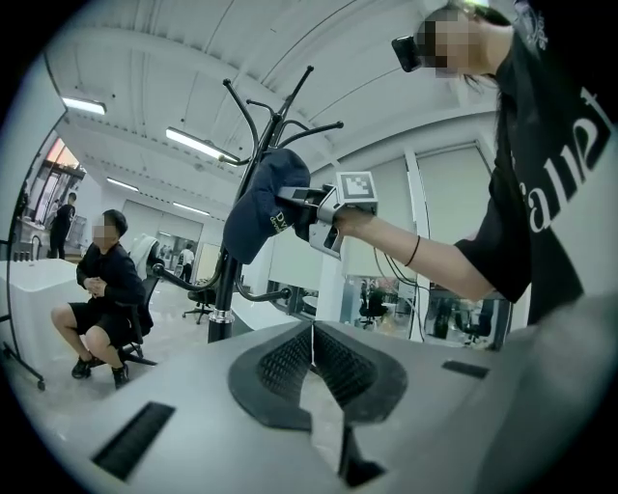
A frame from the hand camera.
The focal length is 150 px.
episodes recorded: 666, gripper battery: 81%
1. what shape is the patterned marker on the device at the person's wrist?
Square
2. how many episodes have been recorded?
666 episodes
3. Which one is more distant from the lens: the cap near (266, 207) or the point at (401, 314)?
the point at (401, 314)
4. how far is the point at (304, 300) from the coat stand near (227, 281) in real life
~2.30 m
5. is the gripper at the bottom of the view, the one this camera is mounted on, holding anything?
No, its black jaws are empty.
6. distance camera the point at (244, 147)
~2.04 m
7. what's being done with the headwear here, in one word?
Hanging
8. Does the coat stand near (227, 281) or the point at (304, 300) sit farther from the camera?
the point at (304, 300)
